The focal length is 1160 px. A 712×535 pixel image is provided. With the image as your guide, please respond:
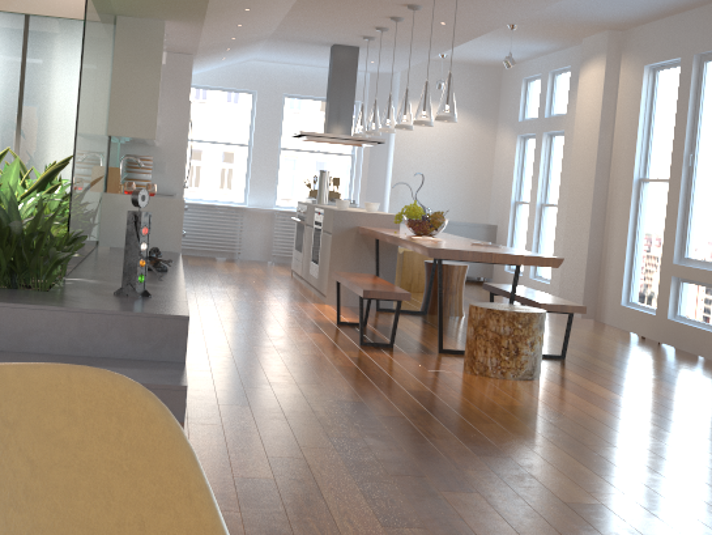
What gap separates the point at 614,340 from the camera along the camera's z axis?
9.31 m

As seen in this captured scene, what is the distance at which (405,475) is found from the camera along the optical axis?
4.26 m

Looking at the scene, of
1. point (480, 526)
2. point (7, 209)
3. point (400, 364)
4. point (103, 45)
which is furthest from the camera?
point (103, 45)

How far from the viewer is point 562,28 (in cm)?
1088

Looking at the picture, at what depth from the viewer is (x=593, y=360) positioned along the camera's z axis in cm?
798

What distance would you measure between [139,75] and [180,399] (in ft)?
17.2

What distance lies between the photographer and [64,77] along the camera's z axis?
10023 millimetres

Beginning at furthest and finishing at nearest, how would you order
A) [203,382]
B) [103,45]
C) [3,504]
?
[103,45]
[203,382]
[3,504]

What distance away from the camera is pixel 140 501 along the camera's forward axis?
1.63 m

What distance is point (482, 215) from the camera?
14725mm

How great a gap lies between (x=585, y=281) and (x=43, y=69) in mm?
5286

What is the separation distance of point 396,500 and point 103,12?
16.9 feet

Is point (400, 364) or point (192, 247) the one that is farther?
point (192, 247)

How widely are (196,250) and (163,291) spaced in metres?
8.38

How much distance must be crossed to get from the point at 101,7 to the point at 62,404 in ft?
21.2

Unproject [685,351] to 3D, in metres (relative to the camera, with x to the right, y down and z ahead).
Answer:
(2.55, 0.65, 9.02)

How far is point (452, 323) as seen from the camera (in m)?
9.49

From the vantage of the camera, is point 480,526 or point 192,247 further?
point 192,247

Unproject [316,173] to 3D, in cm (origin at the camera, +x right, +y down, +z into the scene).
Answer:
(-51, -122, 1500)

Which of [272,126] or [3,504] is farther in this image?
[272,126]

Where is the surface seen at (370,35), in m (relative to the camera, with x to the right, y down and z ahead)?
(0.14, -2.26, 11.27)

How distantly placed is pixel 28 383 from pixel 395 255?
858cm

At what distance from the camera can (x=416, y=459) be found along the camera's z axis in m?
4.53
